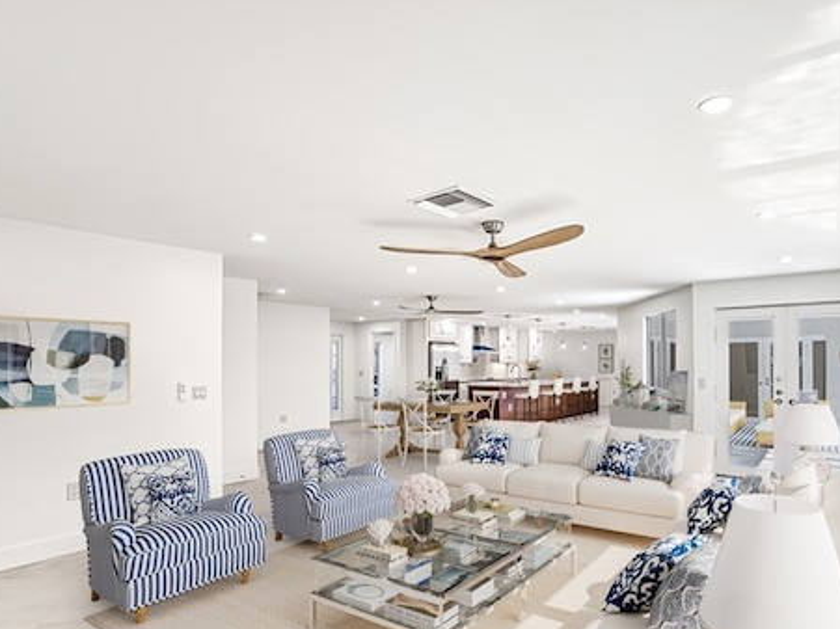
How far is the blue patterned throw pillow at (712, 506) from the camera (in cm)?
296.4
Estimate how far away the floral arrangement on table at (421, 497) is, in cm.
314.6
